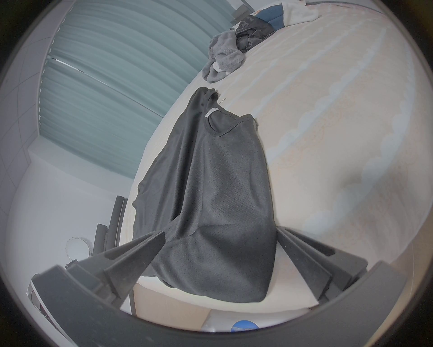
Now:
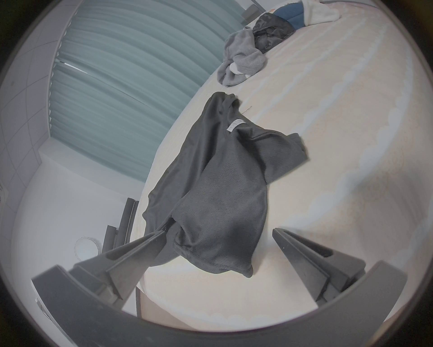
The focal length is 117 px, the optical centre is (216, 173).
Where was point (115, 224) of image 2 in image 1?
[105, 223]
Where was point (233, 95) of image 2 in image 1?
[213, 89]
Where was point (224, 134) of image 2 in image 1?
[204, 121]
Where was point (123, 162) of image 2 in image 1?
[112, 159]
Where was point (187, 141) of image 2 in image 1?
[174, 131]
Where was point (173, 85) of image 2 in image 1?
[163, 82]
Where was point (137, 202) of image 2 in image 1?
[126, 199]
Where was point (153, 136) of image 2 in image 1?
[142, 132]
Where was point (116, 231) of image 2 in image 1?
[106, 229]
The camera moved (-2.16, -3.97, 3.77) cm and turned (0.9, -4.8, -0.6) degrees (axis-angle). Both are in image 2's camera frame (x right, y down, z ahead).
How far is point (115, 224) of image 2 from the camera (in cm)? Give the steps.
In image 1: (105, 223)
Lens distortion: too large to triangulate
Depth ≈ 173.4 cm
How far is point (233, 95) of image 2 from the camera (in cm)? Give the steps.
In image 1: (213, 89)
Lens distortion: too large to triangulate
Depth ≈ 24.4 cm
